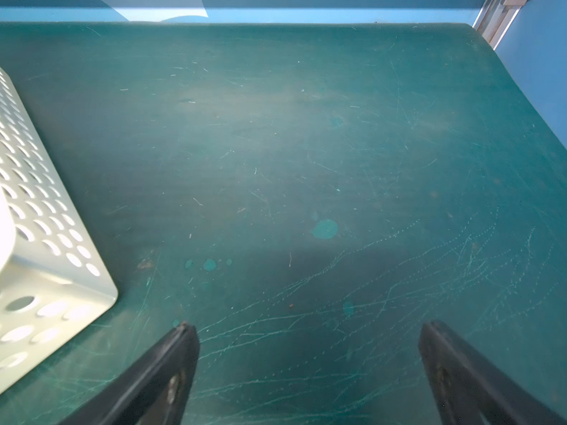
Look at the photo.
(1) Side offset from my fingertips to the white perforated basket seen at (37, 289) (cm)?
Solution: 13 to the left
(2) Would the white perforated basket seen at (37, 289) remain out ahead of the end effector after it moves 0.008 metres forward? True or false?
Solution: True
